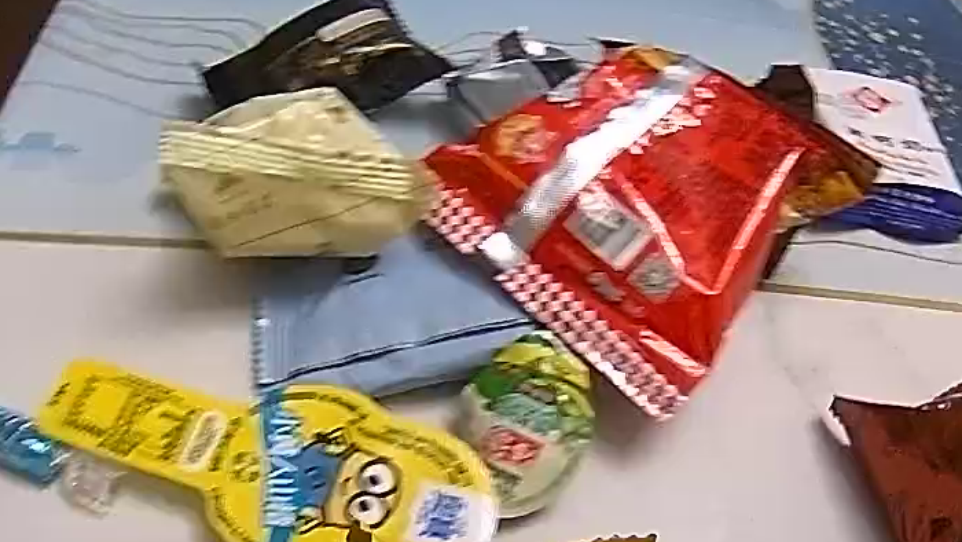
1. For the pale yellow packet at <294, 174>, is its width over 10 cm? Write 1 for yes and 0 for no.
0
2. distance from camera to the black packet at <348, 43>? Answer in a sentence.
The camera is 31.6 cm from the black packet at <348, 43>.
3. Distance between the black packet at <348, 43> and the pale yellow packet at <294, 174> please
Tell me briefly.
About 8.1 cm, straight-line.
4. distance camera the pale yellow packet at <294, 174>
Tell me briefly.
Roughly 25.9 cm.
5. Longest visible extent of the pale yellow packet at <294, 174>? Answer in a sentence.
It's 6.9 cm long.
